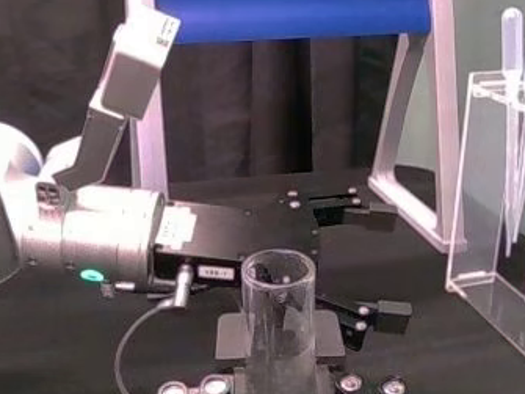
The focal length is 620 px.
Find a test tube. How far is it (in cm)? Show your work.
Position in the image: (278, 277)
Edge pixels: (247, 354), (313, 352)
Span in the image = sqrt((313 - 247)**2 + (354 - 352)**2) = 66 px
Physical span ~ 1.6 cm
Distance from the camera = focal length * physical span / span in the image = 620 * 1.6 / 66 = 15.0 cm
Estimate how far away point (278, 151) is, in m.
1.071
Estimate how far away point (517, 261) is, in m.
0.521
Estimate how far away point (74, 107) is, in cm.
122.6
